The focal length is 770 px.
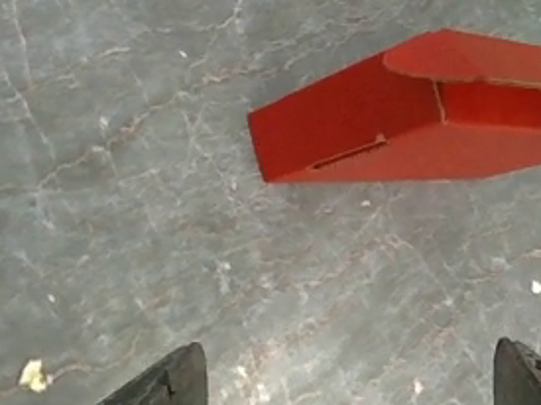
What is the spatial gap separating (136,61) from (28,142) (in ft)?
0.150

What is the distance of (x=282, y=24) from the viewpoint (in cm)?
29.0

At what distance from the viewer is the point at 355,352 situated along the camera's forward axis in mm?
274

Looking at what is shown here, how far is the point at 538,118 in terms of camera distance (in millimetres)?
237

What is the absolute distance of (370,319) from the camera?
0.282 metres

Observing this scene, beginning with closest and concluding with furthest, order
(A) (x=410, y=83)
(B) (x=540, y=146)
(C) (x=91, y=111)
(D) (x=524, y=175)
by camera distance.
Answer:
(A) (x=410, y=83) < (C) (x=91, y=111) < (B) (x=540, y=146) < (D) (x=524, y=175)

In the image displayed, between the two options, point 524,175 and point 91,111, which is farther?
point 524,175

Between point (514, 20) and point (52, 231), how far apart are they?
27.1 cm

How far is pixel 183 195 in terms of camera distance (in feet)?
0.808

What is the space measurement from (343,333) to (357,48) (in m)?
0.115

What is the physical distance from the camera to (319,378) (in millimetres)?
262

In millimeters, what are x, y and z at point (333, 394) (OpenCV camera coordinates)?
(22, 67, 264)

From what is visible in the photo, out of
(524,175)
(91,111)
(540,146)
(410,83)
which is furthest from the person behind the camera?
(524,175)

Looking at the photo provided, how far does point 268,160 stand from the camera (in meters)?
0.263

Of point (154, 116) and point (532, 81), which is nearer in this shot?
point (532, 81)

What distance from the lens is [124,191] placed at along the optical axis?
234 mm

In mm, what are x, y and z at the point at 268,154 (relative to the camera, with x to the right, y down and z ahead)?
(0, -16, 262)

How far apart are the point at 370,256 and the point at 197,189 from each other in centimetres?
7.7

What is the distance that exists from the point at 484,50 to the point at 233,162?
0.091m

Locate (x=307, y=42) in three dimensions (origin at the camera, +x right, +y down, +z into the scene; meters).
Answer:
(0.015, -0.060, 0.296)

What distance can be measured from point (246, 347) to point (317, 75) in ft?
0.355

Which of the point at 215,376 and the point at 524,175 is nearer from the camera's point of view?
the point at 215,376

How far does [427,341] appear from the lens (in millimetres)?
298
